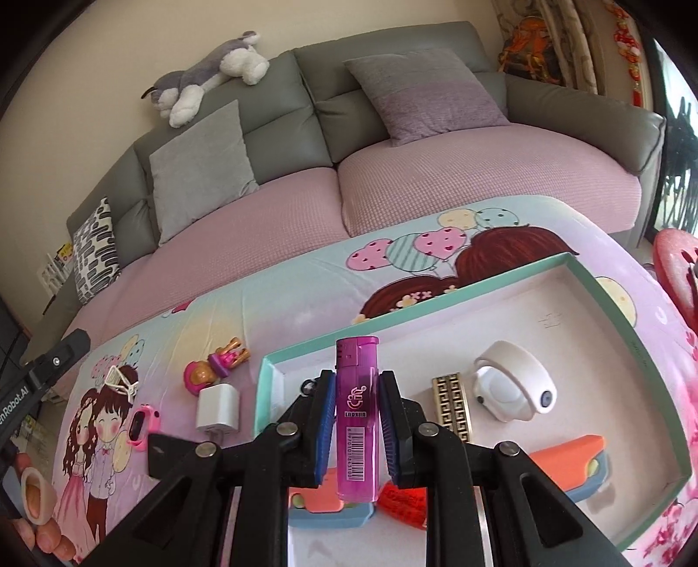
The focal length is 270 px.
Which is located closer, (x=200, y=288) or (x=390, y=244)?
(x=390, y=244)

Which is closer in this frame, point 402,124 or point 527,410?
point 527,410

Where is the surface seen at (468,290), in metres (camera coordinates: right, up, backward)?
(0.091, 0.014, -0.198)

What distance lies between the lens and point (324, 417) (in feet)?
0.289

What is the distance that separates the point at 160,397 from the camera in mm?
265

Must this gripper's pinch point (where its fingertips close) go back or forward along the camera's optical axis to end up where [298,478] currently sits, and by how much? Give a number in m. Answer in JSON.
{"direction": "back", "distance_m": 0.064}

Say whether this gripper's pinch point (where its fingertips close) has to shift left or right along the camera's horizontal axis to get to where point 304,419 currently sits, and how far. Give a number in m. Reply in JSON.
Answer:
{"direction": "left", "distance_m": 0.018}

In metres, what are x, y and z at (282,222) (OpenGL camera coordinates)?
(-0.140, 0.170, -0.500)

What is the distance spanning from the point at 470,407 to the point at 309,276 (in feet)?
0.785

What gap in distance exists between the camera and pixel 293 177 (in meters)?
0.748

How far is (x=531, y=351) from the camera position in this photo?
17.2 cm

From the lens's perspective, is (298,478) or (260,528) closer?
(260,528)

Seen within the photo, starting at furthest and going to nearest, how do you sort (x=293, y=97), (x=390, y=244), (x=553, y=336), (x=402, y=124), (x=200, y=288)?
1. (x=293, y=97)
2. (x=402, y=124)
3. (x=200, y=288)
4. (x=390, y=244)
5. (x=553, y=336)

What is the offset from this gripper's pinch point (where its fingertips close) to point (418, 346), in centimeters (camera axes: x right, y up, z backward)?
(5.1, 0.5, -8.1)

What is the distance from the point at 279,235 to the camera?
1.522ft

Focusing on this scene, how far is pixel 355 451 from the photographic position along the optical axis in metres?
0.104

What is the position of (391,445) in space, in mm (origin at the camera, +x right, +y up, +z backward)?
(12, -44, -78)

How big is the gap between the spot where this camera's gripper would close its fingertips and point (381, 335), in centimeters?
9.1

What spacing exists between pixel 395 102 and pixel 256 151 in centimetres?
47.4

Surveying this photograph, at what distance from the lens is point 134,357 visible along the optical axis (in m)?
0.341

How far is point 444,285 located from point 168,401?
344mm

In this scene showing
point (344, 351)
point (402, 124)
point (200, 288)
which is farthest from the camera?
point (402, 124)

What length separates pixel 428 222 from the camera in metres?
0.333

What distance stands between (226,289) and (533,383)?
396 mm

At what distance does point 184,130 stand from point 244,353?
98.6cm

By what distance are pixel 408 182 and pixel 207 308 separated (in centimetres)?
39.9

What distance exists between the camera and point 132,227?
0.829m
